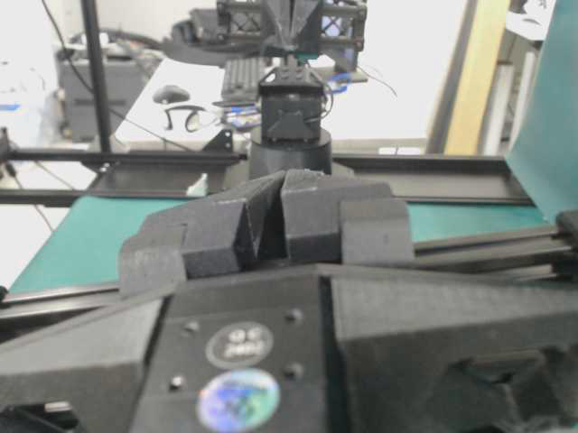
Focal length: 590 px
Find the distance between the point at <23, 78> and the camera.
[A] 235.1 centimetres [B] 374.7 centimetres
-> A
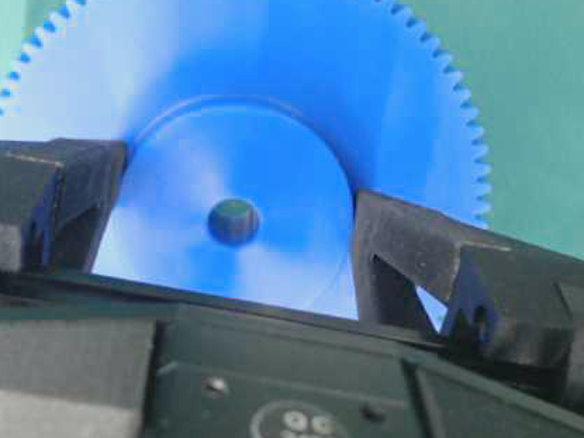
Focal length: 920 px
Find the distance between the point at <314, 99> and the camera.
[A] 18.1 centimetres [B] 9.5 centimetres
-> A
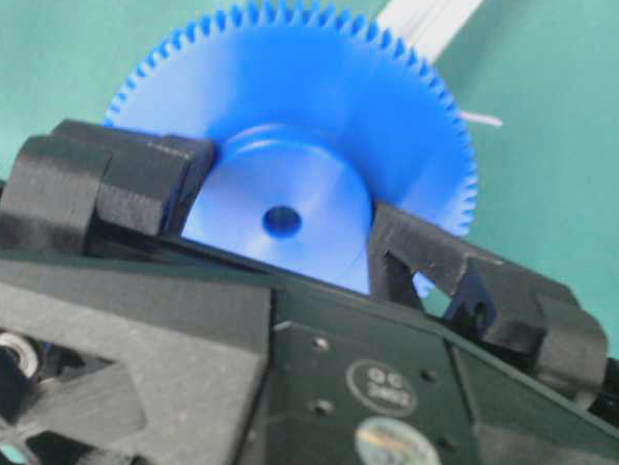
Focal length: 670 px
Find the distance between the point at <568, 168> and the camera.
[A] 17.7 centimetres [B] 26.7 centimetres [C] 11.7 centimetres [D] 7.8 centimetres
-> B
